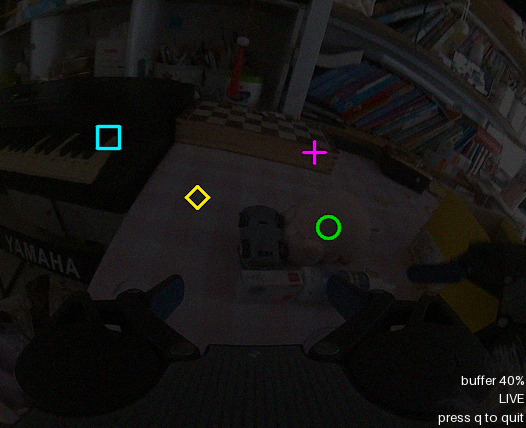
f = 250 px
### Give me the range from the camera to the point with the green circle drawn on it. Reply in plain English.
Close to 9.0 in.

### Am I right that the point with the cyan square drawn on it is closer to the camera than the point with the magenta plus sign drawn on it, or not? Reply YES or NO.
YES

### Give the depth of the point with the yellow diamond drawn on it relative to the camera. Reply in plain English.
Estimated at 12.1 in.

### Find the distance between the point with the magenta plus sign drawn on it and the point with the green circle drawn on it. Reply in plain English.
About 8.5 in apart.

